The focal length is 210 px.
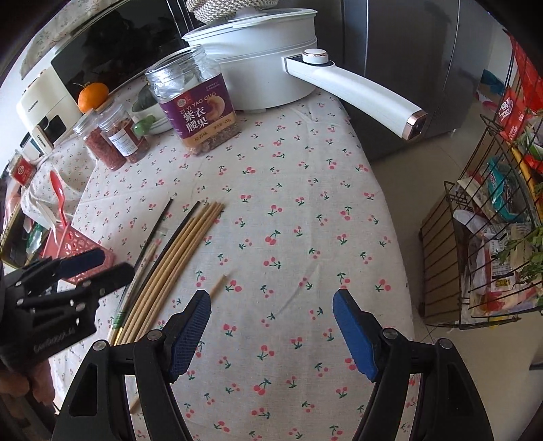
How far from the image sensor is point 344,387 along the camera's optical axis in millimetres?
154

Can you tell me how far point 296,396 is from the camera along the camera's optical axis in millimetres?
159

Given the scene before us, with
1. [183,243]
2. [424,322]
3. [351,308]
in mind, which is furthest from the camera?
[424,322]

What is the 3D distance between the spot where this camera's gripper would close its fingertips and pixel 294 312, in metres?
0.081

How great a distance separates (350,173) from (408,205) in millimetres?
453

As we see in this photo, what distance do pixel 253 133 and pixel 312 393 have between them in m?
0.370

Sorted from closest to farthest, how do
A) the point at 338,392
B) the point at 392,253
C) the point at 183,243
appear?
the point at 338,392 → the point at 392,253 → the point at 183,243

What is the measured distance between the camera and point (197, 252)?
0.244 meters

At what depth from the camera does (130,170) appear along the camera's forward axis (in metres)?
0.343

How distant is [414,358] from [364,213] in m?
0.195

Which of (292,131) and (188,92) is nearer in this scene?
(188,92)

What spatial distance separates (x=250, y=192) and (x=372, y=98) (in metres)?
0.193

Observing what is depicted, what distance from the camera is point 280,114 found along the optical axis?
0.331 meters

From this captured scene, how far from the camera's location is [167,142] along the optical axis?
354 mm

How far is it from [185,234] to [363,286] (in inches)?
8.62

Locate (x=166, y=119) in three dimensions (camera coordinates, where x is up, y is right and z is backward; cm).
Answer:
(23.7, -21.2, -33.0)

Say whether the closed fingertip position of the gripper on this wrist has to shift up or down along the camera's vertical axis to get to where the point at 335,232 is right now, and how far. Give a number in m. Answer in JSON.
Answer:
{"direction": "up", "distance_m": 0.043}

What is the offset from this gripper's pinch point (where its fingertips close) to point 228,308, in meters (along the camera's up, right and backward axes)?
(-0.038, -0.049, -0.081)

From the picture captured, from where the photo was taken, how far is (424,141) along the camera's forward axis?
2.133 feet

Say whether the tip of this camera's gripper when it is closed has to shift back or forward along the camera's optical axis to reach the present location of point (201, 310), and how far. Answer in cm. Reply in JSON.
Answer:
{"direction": "back", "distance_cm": 3.1}

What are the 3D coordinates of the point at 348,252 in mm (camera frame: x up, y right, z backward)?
(-16, 81, -214)

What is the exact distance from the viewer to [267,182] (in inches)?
10.70

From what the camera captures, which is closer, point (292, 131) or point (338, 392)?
point (338, 392)

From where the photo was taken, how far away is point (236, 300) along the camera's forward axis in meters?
0.213

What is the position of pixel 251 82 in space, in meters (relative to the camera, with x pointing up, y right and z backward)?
(0.253, -0.035, -0.271)

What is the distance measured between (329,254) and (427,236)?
419 mm

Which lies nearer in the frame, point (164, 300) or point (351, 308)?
point (351, 308)
